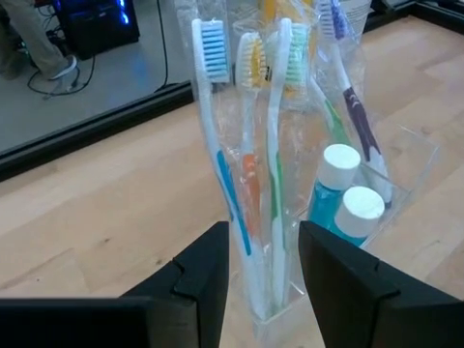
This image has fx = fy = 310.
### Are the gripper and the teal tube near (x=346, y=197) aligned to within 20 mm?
No

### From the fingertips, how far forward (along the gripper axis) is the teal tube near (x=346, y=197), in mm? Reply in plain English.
Along where the gripper points, the separation between its tips and the teal tube near (x=346, y=197) is 61 mm.

